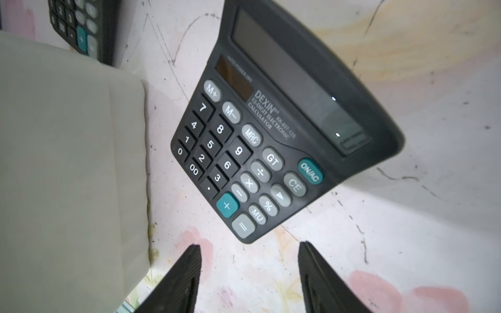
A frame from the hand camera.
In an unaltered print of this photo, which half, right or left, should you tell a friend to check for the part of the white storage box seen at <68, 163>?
left
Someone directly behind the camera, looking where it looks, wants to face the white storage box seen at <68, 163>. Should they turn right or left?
left
